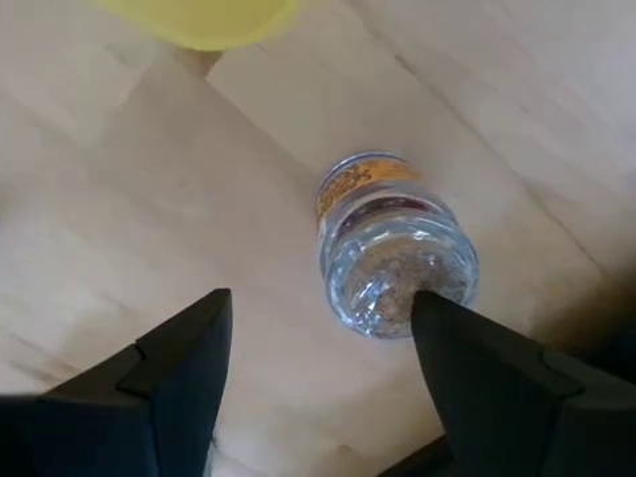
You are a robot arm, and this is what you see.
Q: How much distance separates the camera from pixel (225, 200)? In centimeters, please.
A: 15.4 cm
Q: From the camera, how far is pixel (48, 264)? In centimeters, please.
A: 16.3 cm
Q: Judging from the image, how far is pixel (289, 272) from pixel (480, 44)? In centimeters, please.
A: 10.1 cm
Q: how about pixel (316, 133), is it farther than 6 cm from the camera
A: Yes
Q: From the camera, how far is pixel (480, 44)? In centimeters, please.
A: 13.4 cm
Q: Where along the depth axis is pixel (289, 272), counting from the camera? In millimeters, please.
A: 170 mm
